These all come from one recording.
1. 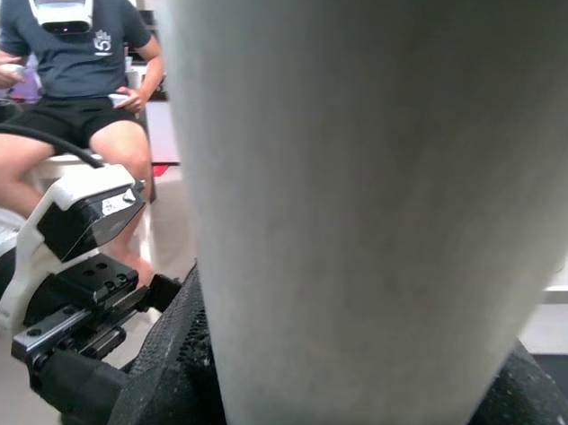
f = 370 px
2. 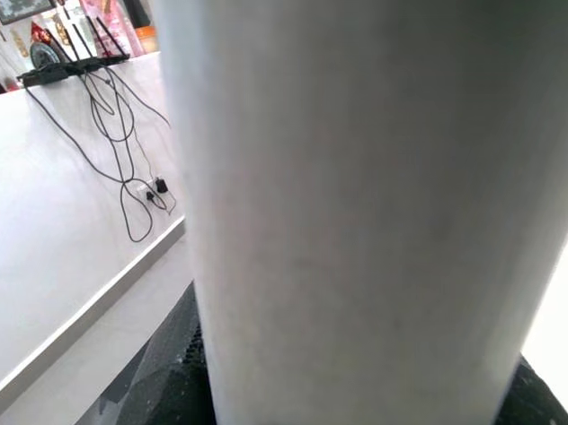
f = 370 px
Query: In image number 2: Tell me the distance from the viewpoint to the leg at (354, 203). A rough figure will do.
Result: 5 cm
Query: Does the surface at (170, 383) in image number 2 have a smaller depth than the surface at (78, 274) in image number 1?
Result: Yes
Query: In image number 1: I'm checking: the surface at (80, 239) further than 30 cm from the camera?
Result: No
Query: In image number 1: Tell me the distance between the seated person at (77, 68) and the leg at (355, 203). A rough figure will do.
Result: 136 cm
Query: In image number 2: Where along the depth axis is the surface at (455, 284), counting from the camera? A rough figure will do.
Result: 5 cm
